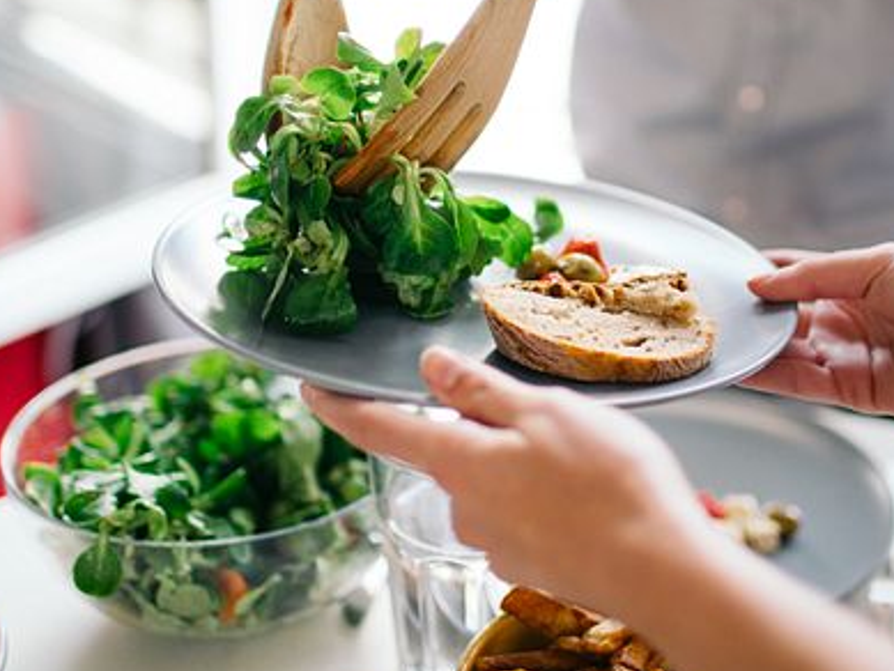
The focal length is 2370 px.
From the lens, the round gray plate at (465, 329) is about 106.5 centimeters away.
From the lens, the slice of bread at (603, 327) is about 104.8 centimeters away.
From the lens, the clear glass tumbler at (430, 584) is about 108.2 centimeters away.
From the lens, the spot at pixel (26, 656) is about 111.7 centimeters away.
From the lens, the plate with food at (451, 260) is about 104.4 centimeters away.
